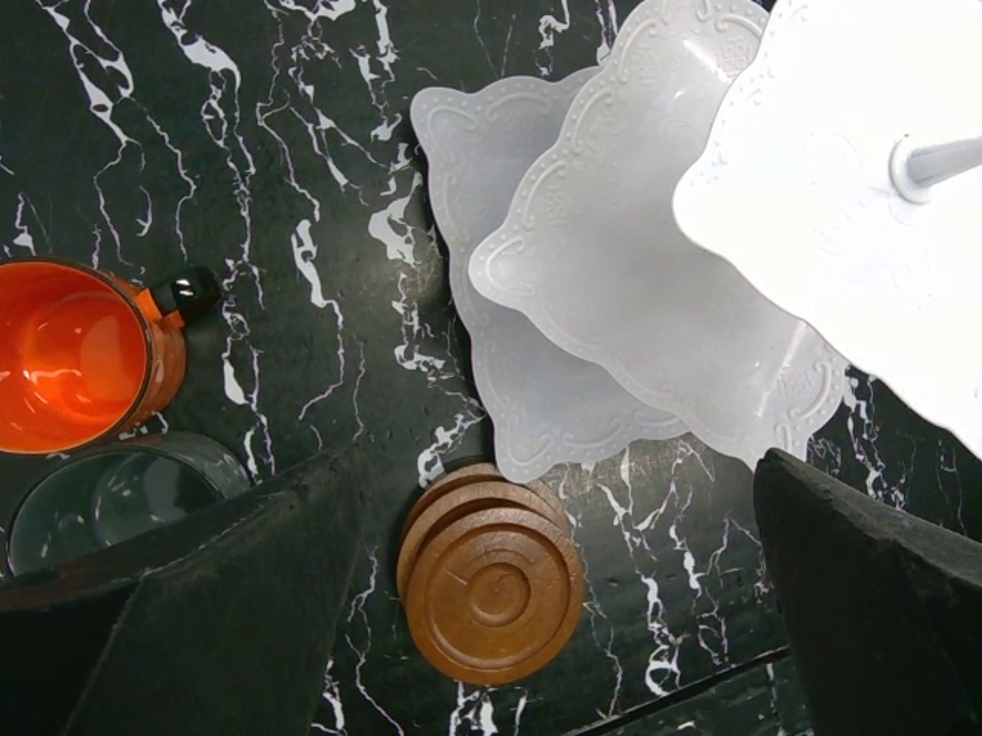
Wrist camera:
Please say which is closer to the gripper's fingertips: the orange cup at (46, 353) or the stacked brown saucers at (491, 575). stacked brown saucers
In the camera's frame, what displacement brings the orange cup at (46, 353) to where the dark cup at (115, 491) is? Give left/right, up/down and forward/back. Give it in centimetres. 2.7 right, 7.5 down, 1.4 forward
